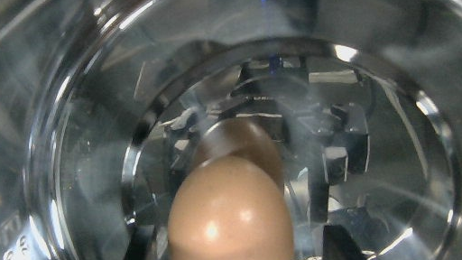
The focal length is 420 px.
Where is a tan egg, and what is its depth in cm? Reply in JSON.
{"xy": [229, 235], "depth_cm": 12.2}
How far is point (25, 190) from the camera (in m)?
0.157
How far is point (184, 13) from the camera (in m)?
0.158
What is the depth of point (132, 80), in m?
0.166
